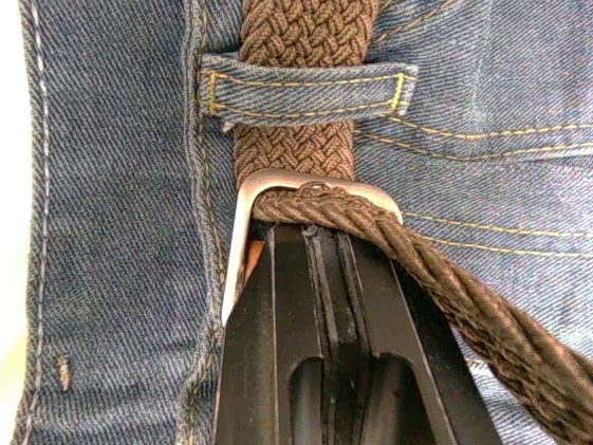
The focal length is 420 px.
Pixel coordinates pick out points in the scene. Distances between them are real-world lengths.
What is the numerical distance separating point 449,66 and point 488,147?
26 mm

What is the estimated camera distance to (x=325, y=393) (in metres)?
0.063

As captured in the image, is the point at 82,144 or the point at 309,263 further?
the point at 82,144

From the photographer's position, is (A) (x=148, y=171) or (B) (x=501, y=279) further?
(B) (x=501, y=279)

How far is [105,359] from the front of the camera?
0.321 feet

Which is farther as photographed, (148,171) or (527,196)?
(527,196)

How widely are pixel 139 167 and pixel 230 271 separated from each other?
0.033 m

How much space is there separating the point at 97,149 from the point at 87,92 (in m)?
0.013

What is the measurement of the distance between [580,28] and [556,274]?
0.073 m

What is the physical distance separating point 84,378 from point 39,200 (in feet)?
0.141

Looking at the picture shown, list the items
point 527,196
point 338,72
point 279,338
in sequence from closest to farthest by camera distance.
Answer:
point 279,338
point 338,72
point 527,196

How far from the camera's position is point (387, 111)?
97 millimetres

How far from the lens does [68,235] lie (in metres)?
0.095

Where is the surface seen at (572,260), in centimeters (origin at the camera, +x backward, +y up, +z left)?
(-12.7, -1.1, -8.4)

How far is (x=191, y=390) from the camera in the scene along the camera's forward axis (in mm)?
101

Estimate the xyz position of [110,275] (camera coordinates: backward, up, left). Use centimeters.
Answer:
(-9.7, -1.2, 4.3)

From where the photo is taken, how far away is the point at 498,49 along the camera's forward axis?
0.112 meters

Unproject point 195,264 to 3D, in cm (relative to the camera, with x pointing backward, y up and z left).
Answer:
(-10.0, -1.0, 2.4)

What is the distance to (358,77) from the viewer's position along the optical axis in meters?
0.090

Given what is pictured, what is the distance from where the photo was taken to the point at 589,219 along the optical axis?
12.6 cm

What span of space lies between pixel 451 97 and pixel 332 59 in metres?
0.036

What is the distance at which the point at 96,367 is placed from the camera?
9.8 centimetres

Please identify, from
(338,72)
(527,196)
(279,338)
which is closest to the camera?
(279,338)
